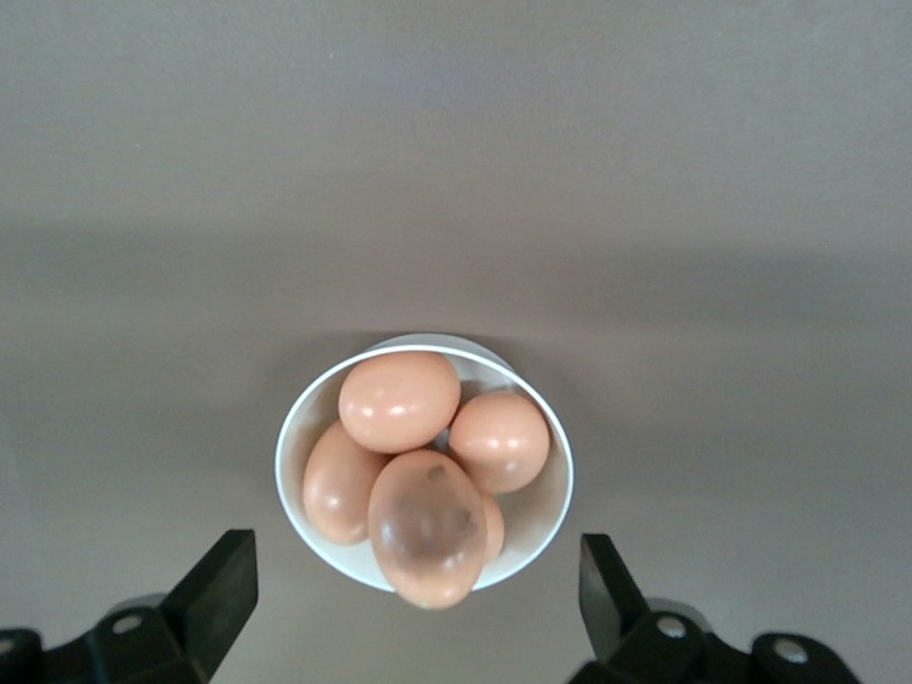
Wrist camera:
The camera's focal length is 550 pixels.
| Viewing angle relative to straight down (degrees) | 21 |
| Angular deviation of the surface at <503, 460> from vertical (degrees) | 81 |
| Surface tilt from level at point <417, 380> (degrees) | 43 |
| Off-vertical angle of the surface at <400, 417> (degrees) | 71 |
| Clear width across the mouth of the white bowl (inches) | 4.4 |
